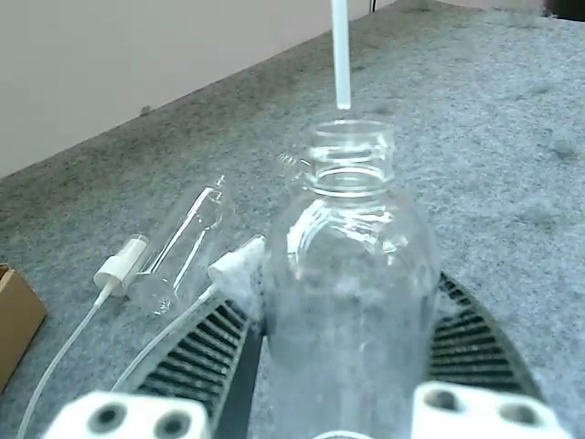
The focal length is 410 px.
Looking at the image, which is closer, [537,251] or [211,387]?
[211,387]

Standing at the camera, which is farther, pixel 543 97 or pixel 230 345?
pixel 543 97

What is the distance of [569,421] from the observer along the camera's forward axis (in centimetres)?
18.0

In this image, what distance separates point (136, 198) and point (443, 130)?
273 mm

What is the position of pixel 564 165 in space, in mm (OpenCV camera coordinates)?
(203, -41, 309)

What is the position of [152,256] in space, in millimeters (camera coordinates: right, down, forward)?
(-100, 26, 294)

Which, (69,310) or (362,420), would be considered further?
(69,310)

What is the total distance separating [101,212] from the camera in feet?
1.118

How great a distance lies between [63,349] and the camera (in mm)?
245

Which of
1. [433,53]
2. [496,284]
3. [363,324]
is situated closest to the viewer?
[363,324]

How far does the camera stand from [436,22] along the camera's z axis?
570 mm

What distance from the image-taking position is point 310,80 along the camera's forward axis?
48.0 centimetres

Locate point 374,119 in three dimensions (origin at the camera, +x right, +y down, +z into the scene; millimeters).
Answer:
(79, -96, 396)

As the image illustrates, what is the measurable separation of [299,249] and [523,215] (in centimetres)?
23.5

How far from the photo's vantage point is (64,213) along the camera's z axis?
1.140ft

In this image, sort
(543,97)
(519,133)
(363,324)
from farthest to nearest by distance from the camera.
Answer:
1. (543,97)
2. (519,133)
3. (363,324)

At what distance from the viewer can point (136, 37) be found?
1.420ft

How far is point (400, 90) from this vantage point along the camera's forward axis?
43.5 centimetres

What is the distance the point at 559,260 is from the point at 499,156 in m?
0.110

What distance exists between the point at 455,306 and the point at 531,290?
16.1 centimetres

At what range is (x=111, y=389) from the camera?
22.1cm

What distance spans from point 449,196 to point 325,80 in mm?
237

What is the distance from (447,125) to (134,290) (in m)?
0.293
